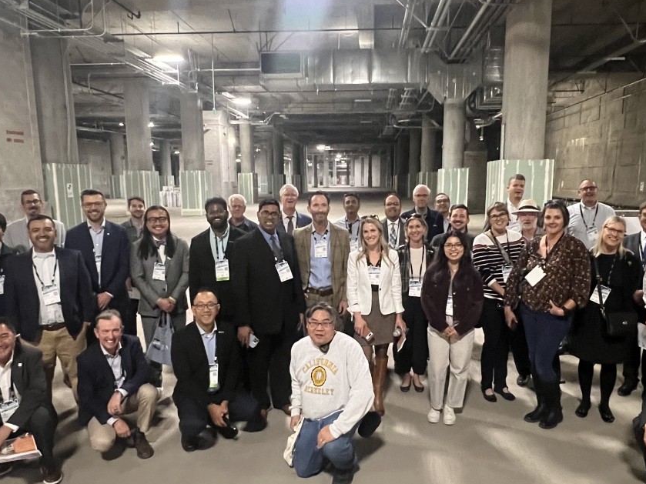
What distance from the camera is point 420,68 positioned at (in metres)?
10.4

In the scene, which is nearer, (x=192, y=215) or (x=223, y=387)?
(x=223, y=387)

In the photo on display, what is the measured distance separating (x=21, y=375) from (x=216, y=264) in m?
1.22

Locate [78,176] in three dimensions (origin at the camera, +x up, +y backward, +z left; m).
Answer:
(1.28, -9.34, 4.76)

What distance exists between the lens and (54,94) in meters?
8.94

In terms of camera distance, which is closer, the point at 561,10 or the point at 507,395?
the point at 507,395

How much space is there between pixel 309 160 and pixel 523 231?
128 ft

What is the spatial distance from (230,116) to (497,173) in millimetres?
14463

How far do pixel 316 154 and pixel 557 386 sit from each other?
39.5 m

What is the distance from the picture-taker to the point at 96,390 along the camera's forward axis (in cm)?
275

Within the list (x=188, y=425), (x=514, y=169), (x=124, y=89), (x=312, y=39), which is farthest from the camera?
(x=124, y=89)

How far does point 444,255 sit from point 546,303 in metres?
0.67

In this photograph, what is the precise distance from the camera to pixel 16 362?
8.35ft

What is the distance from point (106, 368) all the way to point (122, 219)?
38.6 feet

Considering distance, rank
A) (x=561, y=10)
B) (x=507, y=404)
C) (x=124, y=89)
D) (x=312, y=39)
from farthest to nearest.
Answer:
(x=124, y=89)
(x=312, y=39)
(x=561, y=10)
(x=507, y=404)

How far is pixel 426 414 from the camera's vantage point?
3132 millimetres

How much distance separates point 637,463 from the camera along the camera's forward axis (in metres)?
2.48

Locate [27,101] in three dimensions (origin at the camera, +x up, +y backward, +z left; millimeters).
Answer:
(2429, -8338, 5106)

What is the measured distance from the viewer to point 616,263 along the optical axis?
9.20 feet

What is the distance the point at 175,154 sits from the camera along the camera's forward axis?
3407 centimetres

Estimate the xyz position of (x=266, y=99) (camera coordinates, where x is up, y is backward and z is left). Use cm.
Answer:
(511, -1678, 201)

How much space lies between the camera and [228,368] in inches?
112
